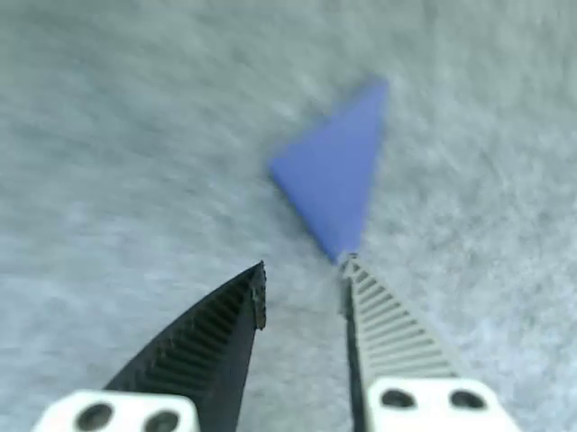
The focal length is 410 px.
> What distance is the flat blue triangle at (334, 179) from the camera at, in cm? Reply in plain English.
The flat blue triangle at (334, 179) is at a depth of 13.5 cm.
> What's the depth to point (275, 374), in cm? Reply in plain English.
Point (275, 374) sits 14.4 cm from the camera.
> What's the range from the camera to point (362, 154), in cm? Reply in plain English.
Point (362, 154) has a depth from the camera of 13.4 cm.
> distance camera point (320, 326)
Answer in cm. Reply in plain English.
From where the picture was taken, point (320, 326) is about 14.1 cm away.
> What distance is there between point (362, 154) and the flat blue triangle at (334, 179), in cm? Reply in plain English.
The vector from point (362, 154) to the flat blue triangle at (334, 179) has a length of 1.3 cm.
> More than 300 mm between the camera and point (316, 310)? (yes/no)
No
